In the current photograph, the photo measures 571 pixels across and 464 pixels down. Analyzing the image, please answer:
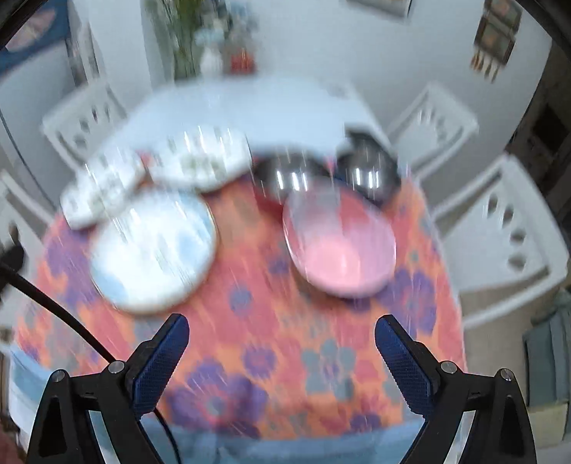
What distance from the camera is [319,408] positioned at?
0.207m

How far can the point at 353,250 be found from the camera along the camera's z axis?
331 millimetres

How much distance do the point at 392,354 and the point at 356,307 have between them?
8.14 inches

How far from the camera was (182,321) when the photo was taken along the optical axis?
0.096 m

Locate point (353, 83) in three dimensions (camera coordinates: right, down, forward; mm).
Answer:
(298, -654, 863)

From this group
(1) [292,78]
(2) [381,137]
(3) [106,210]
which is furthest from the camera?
(1) [292,78]

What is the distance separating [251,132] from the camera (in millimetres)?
511

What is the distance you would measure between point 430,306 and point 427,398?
293 mm

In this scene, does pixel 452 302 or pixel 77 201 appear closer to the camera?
pixel 452 302

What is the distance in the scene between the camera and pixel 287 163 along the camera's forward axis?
371 millimetres

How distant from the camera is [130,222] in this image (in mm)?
319

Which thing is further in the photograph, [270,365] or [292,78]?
[292,78]

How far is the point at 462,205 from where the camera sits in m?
0.549

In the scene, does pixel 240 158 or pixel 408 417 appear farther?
pixel 240 158

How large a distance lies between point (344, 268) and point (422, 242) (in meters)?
0.164

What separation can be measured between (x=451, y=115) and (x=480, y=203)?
0.311 meters

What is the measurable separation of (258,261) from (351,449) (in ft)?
0.880

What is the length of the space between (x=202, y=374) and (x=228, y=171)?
31.9 centimetres

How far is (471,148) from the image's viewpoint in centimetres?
55.0

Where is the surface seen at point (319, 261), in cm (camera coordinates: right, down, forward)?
(4.7, 4.0, 31.9)

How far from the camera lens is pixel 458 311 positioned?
292mm

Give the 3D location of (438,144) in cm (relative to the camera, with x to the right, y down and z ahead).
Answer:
(50.1, -29.9, 62.9)

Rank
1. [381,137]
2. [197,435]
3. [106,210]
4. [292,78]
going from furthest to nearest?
[292,78]
[381,137]
[106,210]
[197,435]
